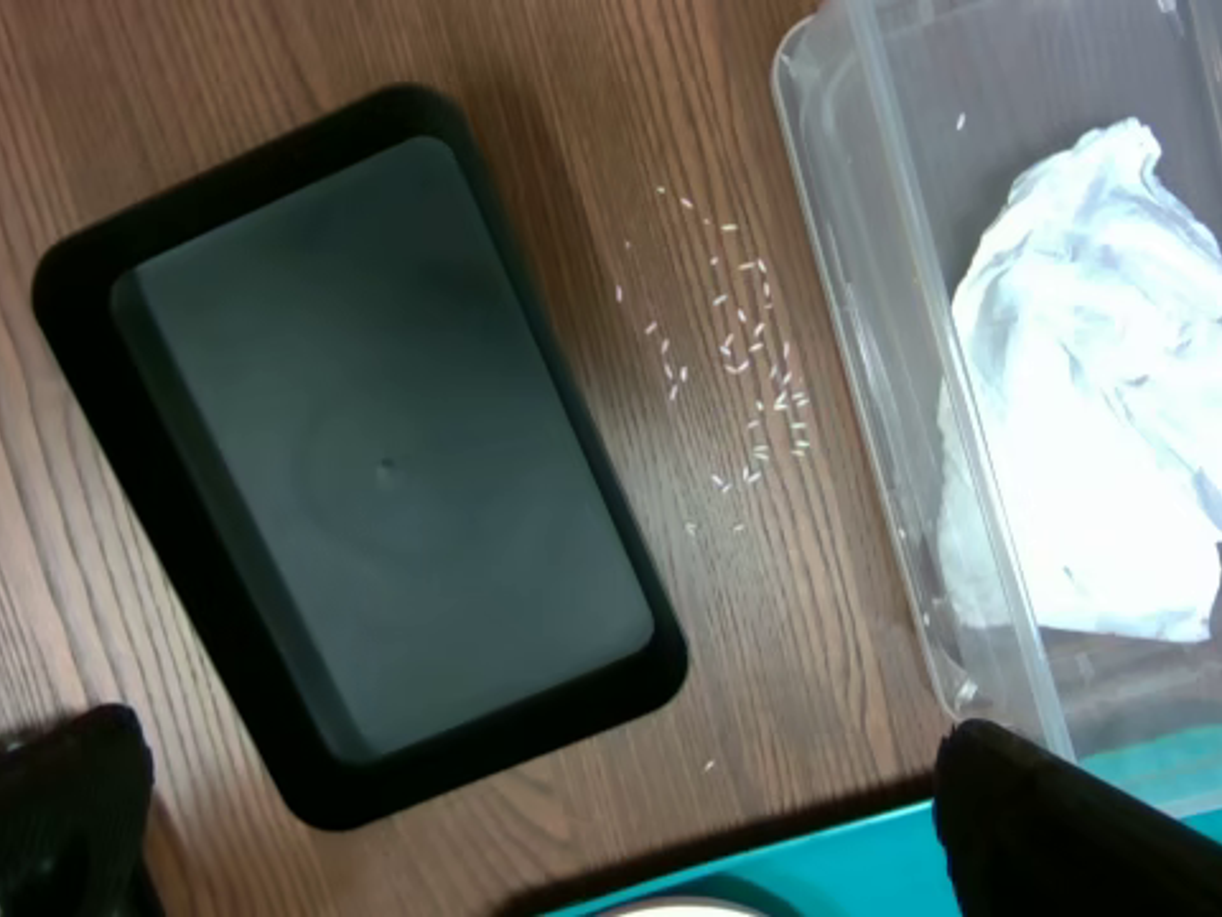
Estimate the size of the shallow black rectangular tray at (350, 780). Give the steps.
Actual size ≈ 28.8 cm
Edge pixels: (227, 163), (484, 773)
Apparent size = √((484 - 227)² + (773 - 163)²) = 662 px
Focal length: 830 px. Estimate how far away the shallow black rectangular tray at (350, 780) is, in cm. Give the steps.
Depth = focal length · actual size / apparent size = 830 · 28.8 / 662 = 36.1 cm
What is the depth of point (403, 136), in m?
0.347
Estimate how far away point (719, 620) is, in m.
0.381
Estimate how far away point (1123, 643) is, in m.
0.372
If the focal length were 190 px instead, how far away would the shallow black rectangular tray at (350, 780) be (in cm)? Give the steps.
Depth = focal length · actual size / apparent size = 190 · 28.8 / 662 = 8.3 cm
